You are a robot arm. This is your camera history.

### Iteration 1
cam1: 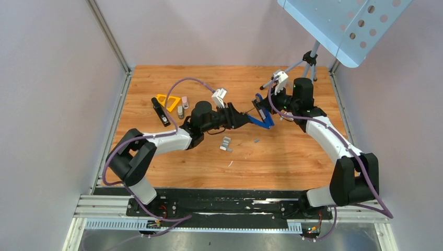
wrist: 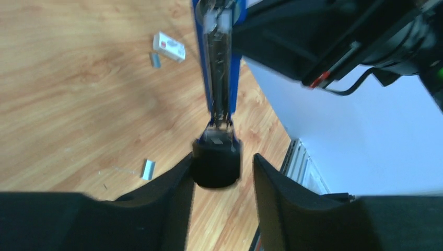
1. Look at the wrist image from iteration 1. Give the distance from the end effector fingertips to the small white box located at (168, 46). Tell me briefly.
About 29.7 centimeters.

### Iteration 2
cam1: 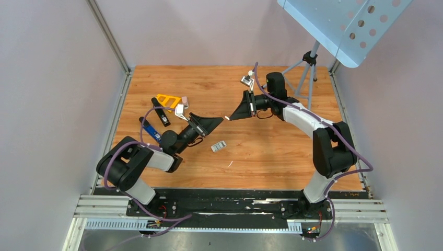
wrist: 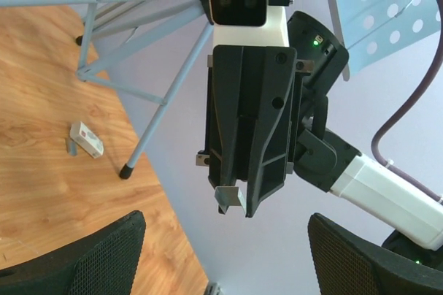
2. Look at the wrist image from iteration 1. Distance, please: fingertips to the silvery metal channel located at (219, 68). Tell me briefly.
5.9 centimeters.
